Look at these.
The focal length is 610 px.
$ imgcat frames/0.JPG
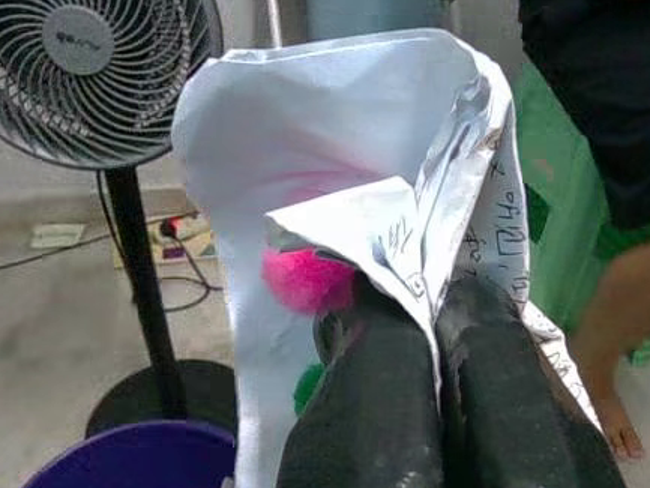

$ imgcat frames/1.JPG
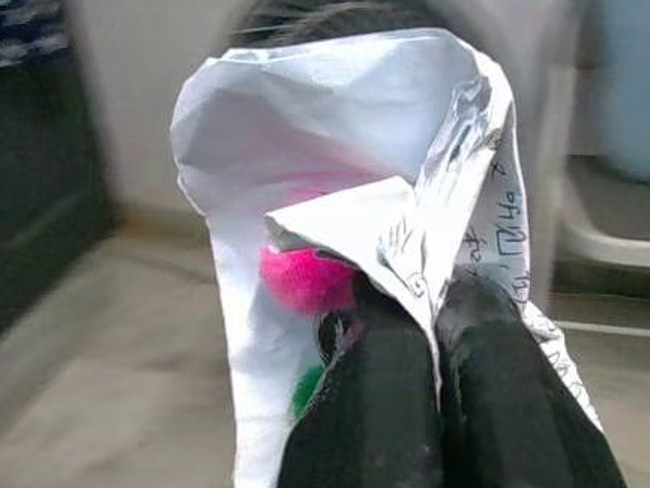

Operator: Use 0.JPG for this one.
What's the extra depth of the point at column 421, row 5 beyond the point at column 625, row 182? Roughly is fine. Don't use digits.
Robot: four hundred eighty-four millimetres
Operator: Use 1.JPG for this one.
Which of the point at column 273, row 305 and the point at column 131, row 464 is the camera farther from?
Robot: the point at column 131, row 464
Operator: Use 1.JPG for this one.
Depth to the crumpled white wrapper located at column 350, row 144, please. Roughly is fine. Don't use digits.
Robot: one hundred two millimetres
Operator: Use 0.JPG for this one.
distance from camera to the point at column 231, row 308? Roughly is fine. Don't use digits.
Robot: one hundred thirty millimetres
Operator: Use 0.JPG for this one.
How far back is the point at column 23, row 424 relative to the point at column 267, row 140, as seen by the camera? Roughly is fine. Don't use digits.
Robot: nine hundred thirty-one millimetres
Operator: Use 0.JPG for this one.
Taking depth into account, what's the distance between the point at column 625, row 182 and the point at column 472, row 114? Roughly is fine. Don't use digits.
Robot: seven hundred ninety-six millimetres
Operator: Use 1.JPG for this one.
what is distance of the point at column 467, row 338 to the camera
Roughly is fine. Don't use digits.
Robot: seventy-three millimetres
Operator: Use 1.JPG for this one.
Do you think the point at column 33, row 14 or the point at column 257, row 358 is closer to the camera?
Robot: the point at column 257, row 358
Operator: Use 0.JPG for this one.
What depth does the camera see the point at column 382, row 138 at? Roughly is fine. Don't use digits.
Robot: one hundred two millimetres
